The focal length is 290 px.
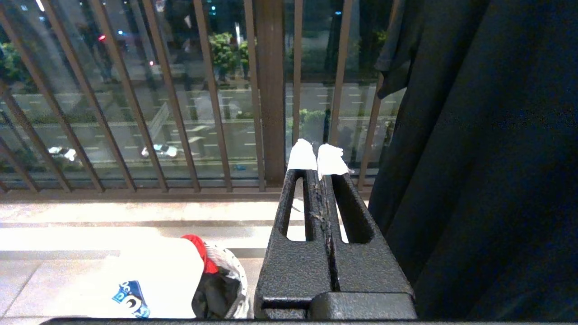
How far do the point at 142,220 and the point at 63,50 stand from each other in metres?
0.606

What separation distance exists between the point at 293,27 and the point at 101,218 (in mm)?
972

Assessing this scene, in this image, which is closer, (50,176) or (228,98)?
(228,98)

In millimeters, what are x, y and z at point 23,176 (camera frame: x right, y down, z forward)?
(-991, 54, 1084)

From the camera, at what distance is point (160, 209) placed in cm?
112.8

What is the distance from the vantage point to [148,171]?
1121mm

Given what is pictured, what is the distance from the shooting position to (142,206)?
1134 millimetres

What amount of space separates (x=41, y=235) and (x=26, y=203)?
161 millimetres

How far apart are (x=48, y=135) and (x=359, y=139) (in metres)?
1.069

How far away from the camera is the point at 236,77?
35.05 inches

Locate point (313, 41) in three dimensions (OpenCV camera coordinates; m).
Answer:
(0.062, -0.328, 0.797)

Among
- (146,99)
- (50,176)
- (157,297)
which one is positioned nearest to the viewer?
(157,297)

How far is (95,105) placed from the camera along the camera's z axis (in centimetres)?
92.2

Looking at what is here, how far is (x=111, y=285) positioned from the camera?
0.769 meters

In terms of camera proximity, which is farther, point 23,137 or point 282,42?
point 23,137

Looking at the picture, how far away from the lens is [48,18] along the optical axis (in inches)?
29.55

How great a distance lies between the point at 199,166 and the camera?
111.6 cm

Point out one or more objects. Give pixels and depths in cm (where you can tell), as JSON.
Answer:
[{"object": "woven laundry basket", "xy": [225, 270]}, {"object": "white T-shirt", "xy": [154, 280], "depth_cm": 77.0}, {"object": "red cloth", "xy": [200, 247], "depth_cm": 90.8}, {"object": "black garment", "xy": [487, 157]}]
